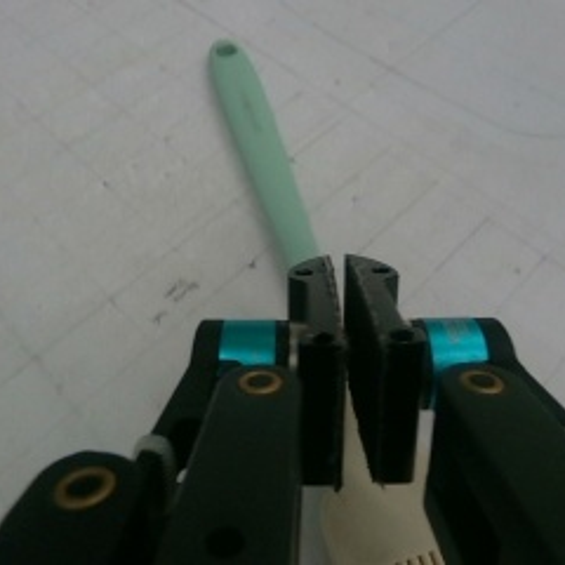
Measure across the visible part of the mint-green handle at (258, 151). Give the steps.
Actual size ~ 1.3 cm
Edges: (244, 157), (281, 143)
Size in the image = sqrt((281 - 244)**2 + (157 - 143)**2) = 40 px
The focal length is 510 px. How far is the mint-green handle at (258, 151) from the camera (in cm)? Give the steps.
Depth = focal length * actual size / size in the image = 510 * 1.3 / 40 = 16.6 cm
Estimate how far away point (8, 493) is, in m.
0.117
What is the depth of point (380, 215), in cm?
15.2
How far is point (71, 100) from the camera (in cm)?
18.2
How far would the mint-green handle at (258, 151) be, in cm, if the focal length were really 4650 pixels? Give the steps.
Depth = focal length * actual size / size in the image = 4650 * 1.3 / 40 = 151.1 cm
